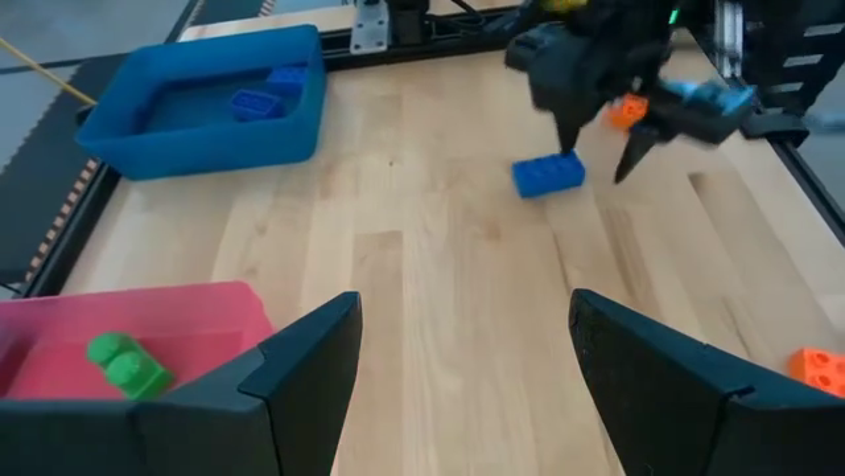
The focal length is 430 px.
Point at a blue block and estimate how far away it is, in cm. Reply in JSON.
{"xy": [548, 173], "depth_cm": 40.9}
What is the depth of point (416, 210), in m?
0.433
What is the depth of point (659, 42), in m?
0.287
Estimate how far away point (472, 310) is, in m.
0.363
